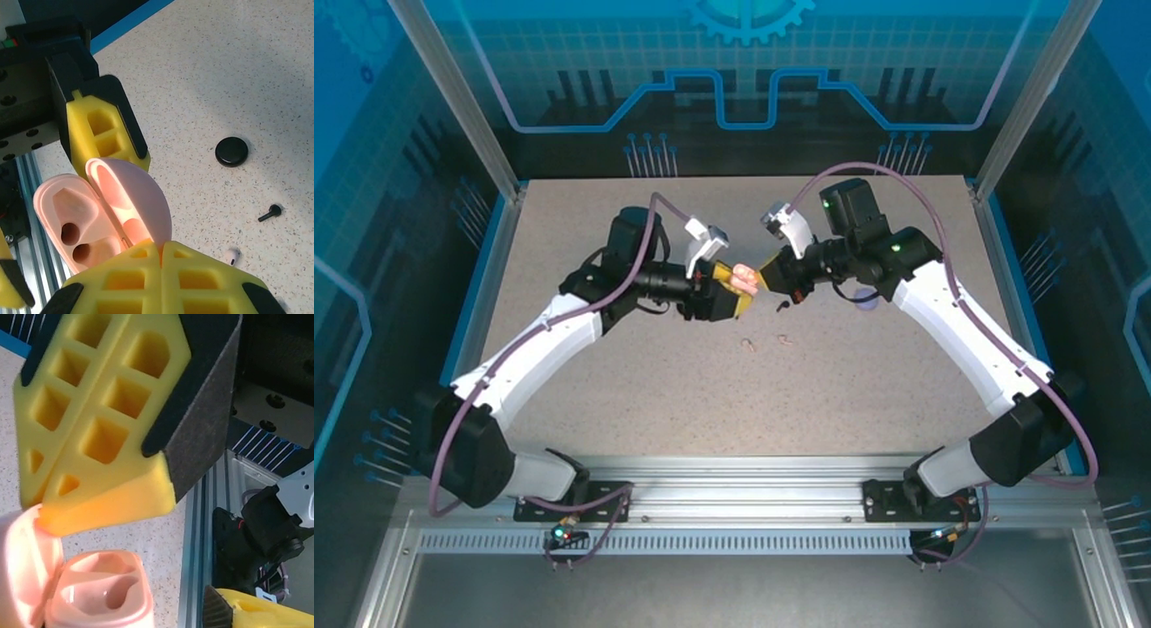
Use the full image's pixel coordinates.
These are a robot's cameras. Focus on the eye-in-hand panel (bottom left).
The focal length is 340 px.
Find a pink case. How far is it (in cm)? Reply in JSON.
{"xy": [103, 621], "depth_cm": 6.0}
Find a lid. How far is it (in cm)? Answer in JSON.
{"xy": [3, 573], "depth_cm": 6.3}
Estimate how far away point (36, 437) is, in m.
0.090
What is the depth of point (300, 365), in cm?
10.0
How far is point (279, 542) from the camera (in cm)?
42.1
